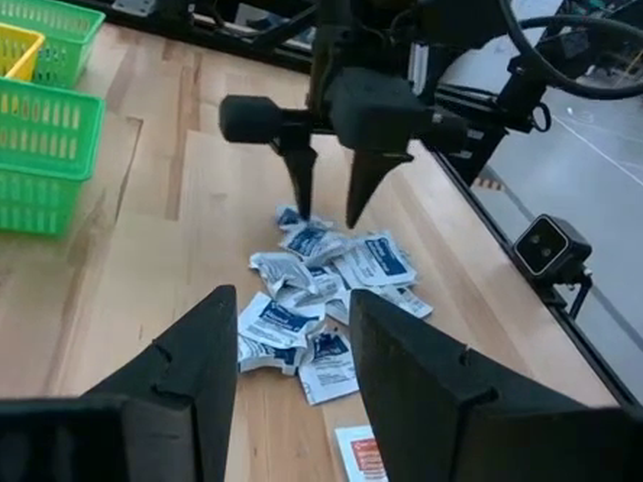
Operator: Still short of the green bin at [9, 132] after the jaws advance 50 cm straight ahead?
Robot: no
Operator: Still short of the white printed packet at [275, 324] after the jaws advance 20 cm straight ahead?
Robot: no
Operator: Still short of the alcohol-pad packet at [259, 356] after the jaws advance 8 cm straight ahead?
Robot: yes
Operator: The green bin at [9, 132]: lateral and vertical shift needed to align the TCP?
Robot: left by 20.1 cm, then up by 0.1 cm
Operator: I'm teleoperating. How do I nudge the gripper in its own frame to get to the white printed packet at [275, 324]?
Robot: right by 0.2 cm, then down by 10.5 cm, then forward by 16.2 cm
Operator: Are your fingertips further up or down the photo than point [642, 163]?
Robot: down
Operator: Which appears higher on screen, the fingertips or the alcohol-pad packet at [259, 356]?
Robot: the fingertips
